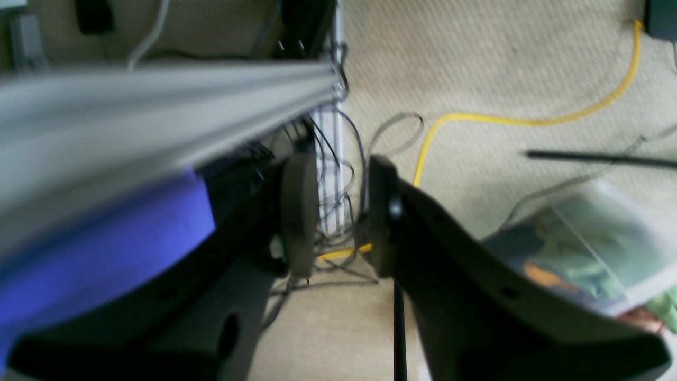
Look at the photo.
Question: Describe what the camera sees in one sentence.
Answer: Dark gripper fingers hang over a beige speckled surface with loose black wires, a yellow cable, a blurry grey bar with something blue beside it at left, and a glossy printed packet or sheet at right.

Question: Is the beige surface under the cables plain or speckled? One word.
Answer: Speckled

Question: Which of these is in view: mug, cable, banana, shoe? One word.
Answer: Cable

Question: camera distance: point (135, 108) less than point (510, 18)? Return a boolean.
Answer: True

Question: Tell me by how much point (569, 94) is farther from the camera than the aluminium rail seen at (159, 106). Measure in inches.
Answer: 16.4

